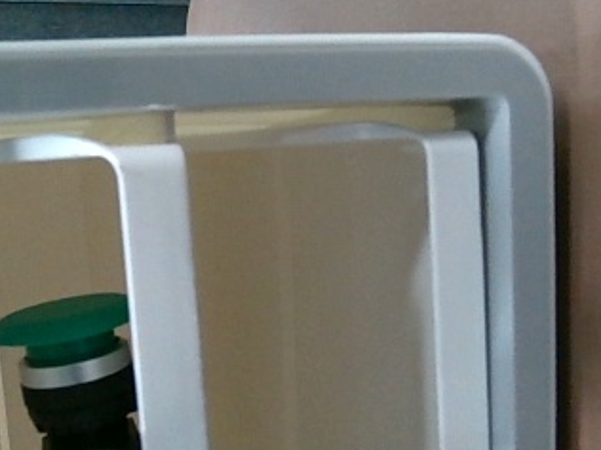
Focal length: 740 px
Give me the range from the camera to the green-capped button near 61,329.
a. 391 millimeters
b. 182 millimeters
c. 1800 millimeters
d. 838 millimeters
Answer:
b.
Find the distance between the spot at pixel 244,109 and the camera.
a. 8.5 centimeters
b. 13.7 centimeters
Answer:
b.
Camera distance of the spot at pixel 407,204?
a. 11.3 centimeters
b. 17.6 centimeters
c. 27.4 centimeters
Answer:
b.
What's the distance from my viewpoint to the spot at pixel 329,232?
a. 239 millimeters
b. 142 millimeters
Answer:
a.
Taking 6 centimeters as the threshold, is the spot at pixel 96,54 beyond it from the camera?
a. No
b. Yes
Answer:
b.
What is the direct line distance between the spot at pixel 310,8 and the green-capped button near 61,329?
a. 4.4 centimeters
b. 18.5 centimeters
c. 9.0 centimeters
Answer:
b.
